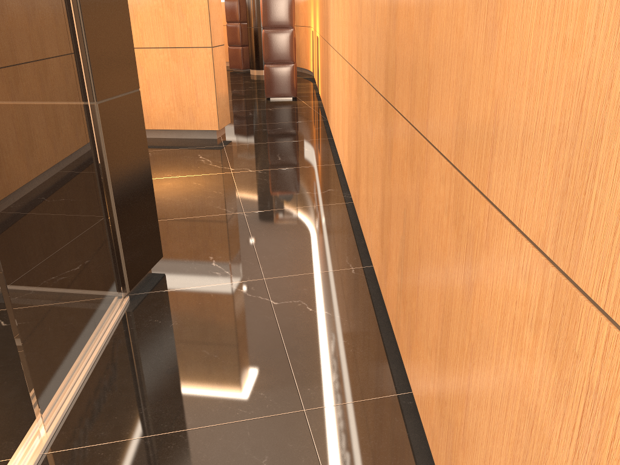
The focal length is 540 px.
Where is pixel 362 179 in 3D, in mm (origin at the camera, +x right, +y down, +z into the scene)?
(288, -292, 2958)

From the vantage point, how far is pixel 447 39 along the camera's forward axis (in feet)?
4.07

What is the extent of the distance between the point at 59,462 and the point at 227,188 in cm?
271

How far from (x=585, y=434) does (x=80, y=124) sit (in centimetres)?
200

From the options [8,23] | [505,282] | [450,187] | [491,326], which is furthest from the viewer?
[8,23]

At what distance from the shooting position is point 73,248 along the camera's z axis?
199cm

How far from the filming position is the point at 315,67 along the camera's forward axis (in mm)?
9335

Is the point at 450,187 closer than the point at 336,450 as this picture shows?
Yes

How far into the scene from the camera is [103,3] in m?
2.20

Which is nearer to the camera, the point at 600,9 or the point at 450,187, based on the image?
the point at 600,9

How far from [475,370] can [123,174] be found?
1.85 meters

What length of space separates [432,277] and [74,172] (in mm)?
1384

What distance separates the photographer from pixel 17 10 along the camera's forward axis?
163 cm

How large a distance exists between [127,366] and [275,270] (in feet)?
3.16

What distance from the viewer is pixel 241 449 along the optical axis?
1.68 m

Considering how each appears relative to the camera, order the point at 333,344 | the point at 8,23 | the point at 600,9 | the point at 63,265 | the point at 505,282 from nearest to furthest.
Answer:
1. the point at 600,9
2. the point at 505,282
3. the point at 8,23
4. the point at 63,265
5. the point at 333,344

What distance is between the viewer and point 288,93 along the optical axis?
8072 mm

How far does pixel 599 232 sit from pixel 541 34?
0.31 meters

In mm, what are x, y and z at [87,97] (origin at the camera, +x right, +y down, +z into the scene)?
(-897, -543, 2165)

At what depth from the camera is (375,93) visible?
2.37 meters

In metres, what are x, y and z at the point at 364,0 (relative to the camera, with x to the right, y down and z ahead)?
(0.27, -1.15, 2.66)

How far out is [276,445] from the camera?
1.69 m

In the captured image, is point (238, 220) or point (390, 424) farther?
point (238, 220)
